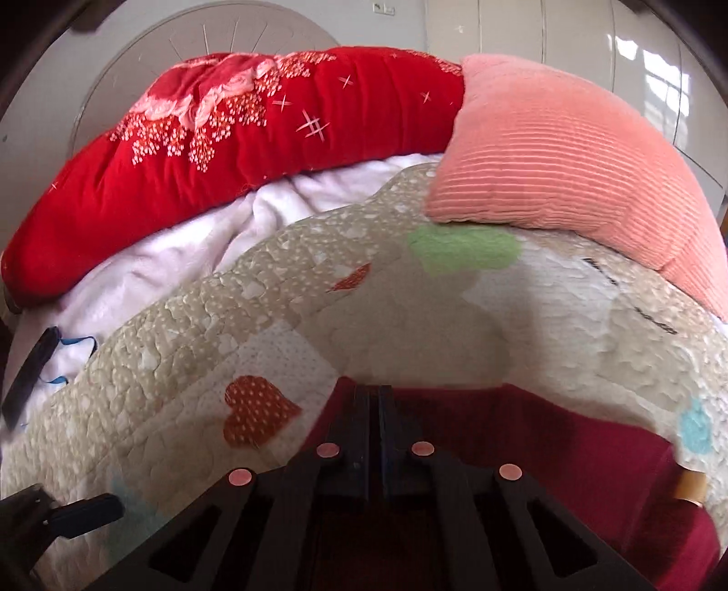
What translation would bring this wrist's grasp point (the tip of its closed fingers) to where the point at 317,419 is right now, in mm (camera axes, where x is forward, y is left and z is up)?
(3, 25, -12)

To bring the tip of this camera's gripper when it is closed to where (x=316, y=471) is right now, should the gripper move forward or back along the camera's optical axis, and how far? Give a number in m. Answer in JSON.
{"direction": "back", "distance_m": 0.062}

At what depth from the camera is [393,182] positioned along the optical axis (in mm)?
275

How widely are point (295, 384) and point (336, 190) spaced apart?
253 millimetres

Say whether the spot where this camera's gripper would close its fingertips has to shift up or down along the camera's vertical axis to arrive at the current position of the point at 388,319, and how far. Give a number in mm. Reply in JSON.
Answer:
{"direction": "up", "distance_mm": 38}

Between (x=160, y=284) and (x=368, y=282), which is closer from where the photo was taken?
(x=368, y=282)

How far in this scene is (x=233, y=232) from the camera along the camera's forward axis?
259mm

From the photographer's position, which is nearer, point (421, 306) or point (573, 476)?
point (573, 476)

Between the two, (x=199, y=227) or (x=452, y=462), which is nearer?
(x=452, y=462)

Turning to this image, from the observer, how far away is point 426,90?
0.290 metres

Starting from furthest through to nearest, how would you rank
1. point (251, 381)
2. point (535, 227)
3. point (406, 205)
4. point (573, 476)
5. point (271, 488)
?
point (406, 205) → point (535, 227) → point (251, 381) → point (573, 476) → point (271, 488)

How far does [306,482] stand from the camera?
63 millimetres

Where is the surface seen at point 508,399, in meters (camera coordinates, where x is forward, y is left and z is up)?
(0.119, -0.068, -0.037)

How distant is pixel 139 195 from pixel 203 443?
27.4 centimetres

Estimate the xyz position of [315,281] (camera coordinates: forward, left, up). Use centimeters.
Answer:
(19.7, 3.6, 2.9)

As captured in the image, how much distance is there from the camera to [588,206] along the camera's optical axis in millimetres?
159

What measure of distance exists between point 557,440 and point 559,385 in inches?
1.56

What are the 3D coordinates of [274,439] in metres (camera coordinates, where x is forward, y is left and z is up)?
(0.126, 0.045, -0.058)

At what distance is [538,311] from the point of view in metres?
0.158

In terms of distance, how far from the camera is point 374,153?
33.6cm

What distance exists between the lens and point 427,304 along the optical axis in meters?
0.172

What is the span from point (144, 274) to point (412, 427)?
0.306m

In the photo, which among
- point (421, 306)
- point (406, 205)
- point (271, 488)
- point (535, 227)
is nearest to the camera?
point (271, 488)

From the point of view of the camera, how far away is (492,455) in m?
0.105

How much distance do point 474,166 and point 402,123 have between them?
0.655 ft

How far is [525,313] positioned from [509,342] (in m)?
0.027

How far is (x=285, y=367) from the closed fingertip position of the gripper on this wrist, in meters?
0.053
